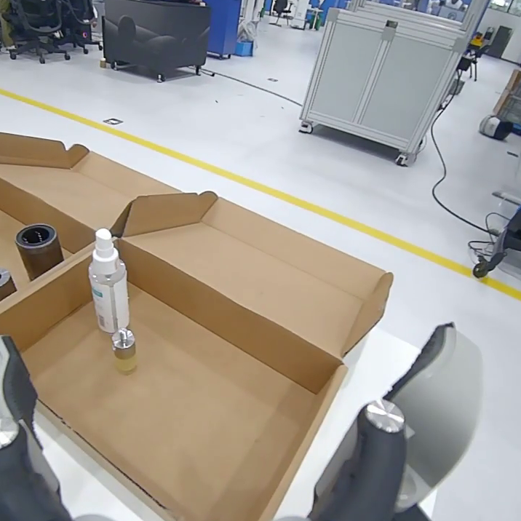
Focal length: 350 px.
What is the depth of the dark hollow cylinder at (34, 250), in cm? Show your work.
Real size ~ 5.1 cm
Opposite edges: (20, 256), (59, 242)
Apparent size = sqrt((59 - 20)**2 + (256 - 242)**2) = 41 px
Depth = focal length * real size / apparent size = 350 * 5.1 / 41 = 43.5 cm
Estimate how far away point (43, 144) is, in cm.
65.9
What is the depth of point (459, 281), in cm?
171.4
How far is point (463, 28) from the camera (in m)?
2.093
